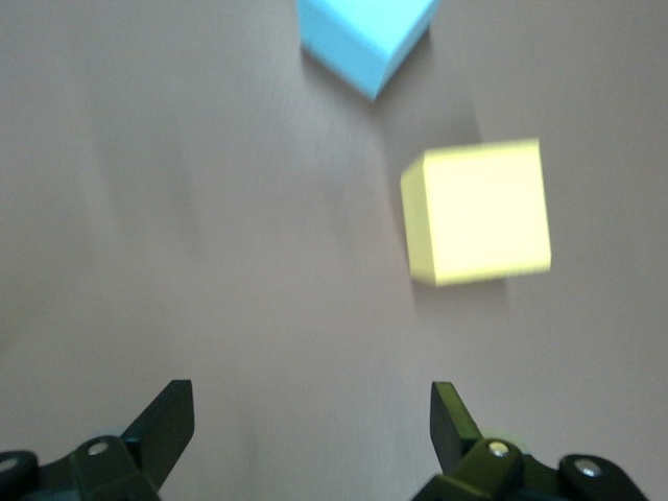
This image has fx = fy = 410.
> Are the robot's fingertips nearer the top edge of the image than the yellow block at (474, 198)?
no
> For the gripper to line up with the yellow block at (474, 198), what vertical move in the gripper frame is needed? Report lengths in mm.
up: 87mm
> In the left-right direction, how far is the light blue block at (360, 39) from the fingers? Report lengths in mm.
right: 22mm
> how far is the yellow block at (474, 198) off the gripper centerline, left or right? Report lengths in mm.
right: 81mm
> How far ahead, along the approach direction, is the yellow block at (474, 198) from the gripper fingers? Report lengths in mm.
roughly 53mm
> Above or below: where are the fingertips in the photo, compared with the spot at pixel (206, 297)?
below
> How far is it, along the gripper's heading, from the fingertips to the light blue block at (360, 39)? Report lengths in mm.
roughly 61mm
